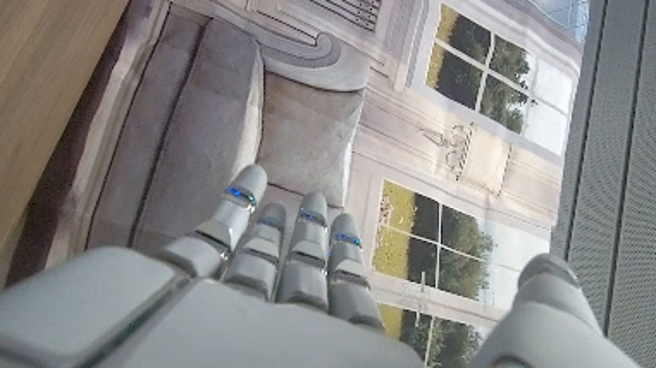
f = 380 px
In terms of distance to the camera, which is greater: the spot at x=600, y=196 or the spot at x=312, y=30?
The spot at x=600, y=196.

